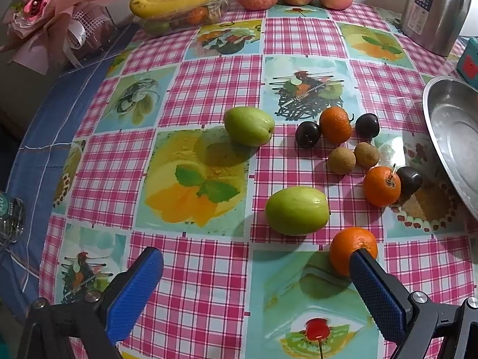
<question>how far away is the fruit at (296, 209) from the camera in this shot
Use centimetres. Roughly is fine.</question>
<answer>It's roughly 16 centimetres from the lens.</answer>
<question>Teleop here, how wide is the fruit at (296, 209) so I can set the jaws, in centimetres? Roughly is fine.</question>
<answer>Maybe 5 centimetres.</answer>
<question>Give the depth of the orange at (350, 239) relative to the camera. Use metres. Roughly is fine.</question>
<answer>Approximately 0.15 metres.</answer>
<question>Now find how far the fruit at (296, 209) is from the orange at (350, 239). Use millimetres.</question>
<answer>About 48 millimetres apart.</answer>
